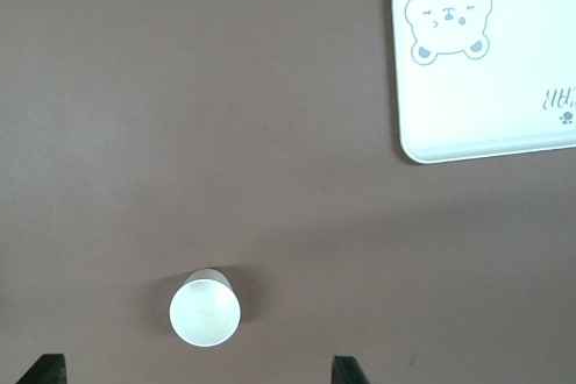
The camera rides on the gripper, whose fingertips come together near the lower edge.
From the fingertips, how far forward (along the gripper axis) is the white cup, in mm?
320 mm
